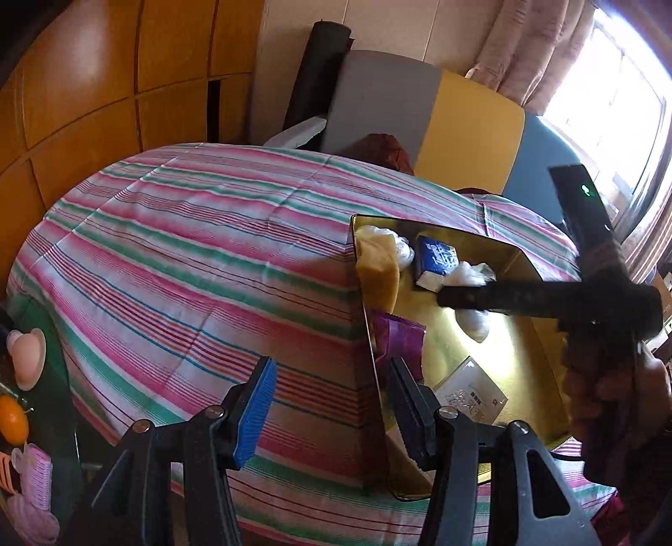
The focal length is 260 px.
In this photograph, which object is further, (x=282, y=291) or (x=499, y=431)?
(x=282, y=291)

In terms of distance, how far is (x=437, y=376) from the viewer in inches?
8.53

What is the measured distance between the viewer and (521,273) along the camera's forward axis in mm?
307

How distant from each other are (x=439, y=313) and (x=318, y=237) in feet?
0.562

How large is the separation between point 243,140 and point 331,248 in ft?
3.910

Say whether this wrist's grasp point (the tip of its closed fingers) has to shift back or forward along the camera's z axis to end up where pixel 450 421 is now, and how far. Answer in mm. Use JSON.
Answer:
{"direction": "back", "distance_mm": 64}

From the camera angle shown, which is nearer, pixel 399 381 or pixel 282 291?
pixel 399 381

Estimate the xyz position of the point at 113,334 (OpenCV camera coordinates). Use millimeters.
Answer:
(-209, 40, 182)

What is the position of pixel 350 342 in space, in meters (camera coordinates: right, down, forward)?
(0.018, 0.044, 0.230)

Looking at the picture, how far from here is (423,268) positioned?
0.260 m

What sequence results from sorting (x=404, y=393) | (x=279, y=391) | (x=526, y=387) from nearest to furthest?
(x=404, y=393), (x=279, y=391), (x=526, y=387)

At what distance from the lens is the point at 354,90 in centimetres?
74.8

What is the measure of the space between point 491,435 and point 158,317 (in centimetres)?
26.3

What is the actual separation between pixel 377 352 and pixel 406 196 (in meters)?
0.350

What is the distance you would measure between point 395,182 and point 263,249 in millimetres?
312

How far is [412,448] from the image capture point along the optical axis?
0.070 meters

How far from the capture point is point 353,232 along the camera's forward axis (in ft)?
0.844

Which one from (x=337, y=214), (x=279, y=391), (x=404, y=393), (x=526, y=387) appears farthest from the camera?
(x=337, y=214)

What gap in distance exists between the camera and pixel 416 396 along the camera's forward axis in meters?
0.083

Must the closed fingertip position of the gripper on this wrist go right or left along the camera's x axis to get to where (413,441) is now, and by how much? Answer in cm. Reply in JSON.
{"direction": "right", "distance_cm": 2.7}

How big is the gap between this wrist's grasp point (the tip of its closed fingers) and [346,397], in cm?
8.1

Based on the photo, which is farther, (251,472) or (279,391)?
(279,391)

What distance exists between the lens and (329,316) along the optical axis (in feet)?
0.806

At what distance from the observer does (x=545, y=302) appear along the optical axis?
0.327 ft

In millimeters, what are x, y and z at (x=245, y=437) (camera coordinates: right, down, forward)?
(-27, 46, 70)

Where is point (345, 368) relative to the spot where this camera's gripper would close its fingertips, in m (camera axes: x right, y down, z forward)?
(0.013, 0.029, 0.082)

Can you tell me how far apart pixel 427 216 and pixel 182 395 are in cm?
42.1
